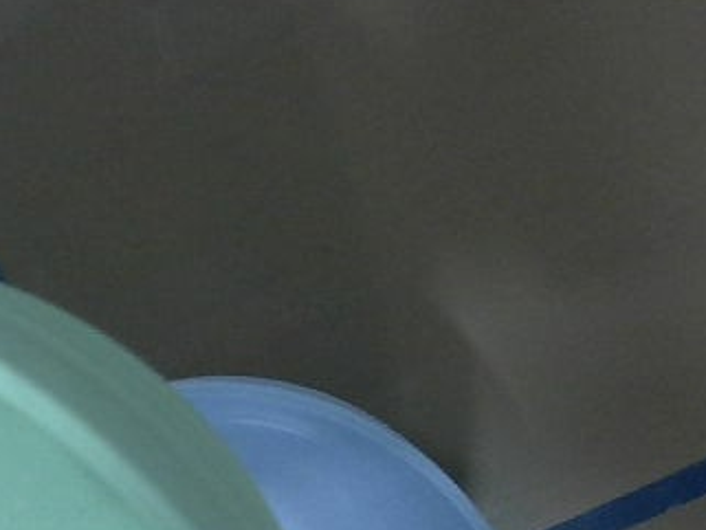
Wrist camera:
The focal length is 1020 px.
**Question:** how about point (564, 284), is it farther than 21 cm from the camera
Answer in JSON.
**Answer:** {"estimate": true}

